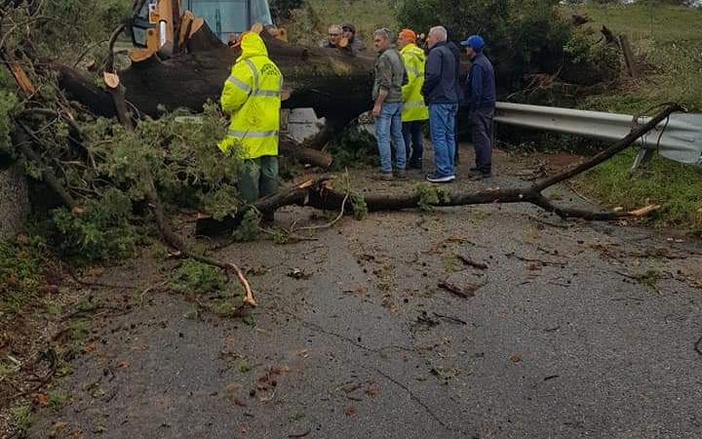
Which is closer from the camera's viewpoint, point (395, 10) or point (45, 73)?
point (45, 73)

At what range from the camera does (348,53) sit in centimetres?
1063

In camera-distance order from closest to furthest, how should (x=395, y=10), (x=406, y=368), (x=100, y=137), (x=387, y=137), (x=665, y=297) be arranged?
(x=406, y=368)
(x=665, y=297)
(x=100, y=137)
(x=387, y=137)
(x=395, y=10)

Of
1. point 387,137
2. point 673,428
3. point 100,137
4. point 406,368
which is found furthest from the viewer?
point 387,137

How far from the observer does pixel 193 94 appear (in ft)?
28.5

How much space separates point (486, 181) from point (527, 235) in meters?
2.59

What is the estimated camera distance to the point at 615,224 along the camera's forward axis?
23.5ft

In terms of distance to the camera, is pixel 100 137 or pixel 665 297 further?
pixel 100 137

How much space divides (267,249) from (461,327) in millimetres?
2397

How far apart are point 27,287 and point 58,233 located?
97 centimetres

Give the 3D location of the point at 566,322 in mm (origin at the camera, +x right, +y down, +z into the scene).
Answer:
(1423, 678, 4879)

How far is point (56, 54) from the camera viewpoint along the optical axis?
831cm

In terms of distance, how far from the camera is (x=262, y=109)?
727 centimetres

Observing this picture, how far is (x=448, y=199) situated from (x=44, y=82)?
410 cm

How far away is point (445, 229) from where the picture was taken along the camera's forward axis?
714 centimetres

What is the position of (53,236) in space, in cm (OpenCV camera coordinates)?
(-251, 14, 624)

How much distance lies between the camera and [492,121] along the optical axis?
10273 mm

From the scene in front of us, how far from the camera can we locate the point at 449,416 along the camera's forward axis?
12.3 ft

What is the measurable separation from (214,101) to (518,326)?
16.8 ft

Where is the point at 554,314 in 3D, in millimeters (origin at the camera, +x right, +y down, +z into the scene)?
(1378, 645, 5020)

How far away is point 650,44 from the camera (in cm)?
1344

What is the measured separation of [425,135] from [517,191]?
584cm

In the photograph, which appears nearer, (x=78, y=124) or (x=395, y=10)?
(x=78, y=124)
